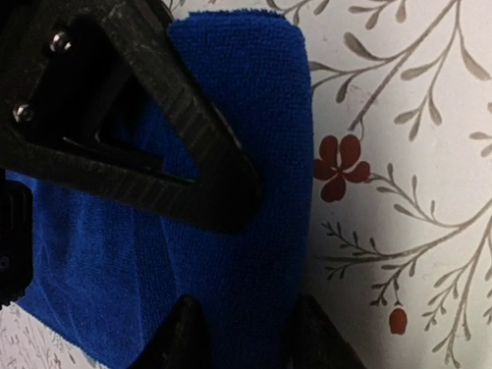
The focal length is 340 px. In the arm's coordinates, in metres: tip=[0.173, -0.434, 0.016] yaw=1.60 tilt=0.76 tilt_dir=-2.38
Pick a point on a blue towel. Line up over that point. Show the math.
Blue towel: pixel (115, 263)
Where the gripper would land: (247, 309)
Error right in the picture ≈ -0.065 m
Error up in the picture ≈ 0.004 m
Picture right, in the arm's axes = (cos(yaw), sin(yaw)) = (cos(1.60), sin(1.60)) = (-0.029, 1.000)
Picture up, in the arm's axes = (-sin(yaw), cos(yaw)) = (-1.000, -0.029)
Move = error right × picture right + error up × picture up = -0.065 × (-0.029, 1.000) + 0.004 × (-1.000, -0.029) = (-0.002, -0.065) m
Goal = tip + move = (0.173, -0.434) + (-0.002, -0.065) = (0.171, -0.499) m
Length of the move = √((-0.002)² + (-0.065)²) = 0.065 m
Lined up already (within 0.02 m)? 0.065 ≥ 0.02, so no
